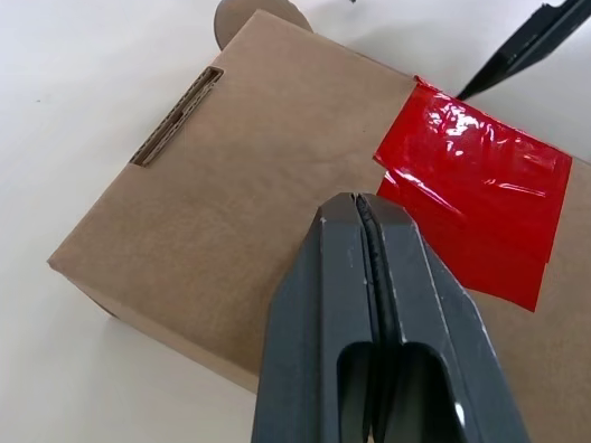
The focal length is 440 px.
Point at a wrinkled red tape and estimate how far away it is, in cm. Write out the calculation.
Pixel: (472, 200)
Edge pixels: (377, 149), (553, 239)
Apparent size = sqrt((553 - 377)^2 + (239 - 149)^2) = 198 px
Actual size ≈ 5.1 cm
Distance = focal length * actual size / apparent size = 440 * 5.1 / 198 = 11.3 cm
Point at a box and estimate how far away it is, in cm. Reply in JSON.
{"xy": [214, 211], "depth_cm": 10.3}
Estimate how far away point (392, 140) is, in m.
0.121
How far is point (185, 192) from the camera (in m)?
0.104
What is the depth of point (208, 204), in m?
0.104
